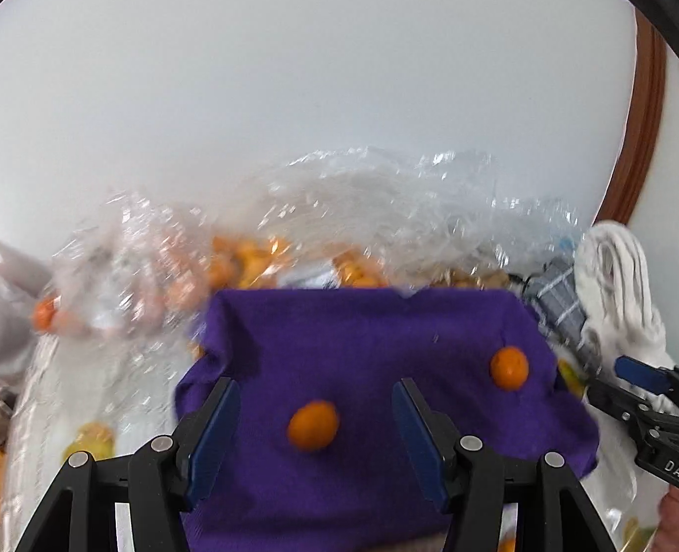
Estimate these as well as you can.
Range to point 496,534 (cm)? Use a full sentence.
From where the picture was taken, point 496,534 is about 3.7 centimetres away.
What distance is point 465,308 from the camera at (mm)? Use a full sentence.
Point 465,308 lies at roughly 306 millimetres from the camera.
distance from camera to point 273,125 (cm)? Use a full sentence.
The distance between the lens and point 273,125 is 28.6 centimetres.
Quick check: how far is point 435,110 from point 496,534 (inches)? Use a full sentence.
The 3D distance between point 435,110 and point 496,534 comes to 14.8 inches.
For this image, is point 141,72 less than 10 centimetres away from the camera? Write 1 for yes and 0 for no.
0
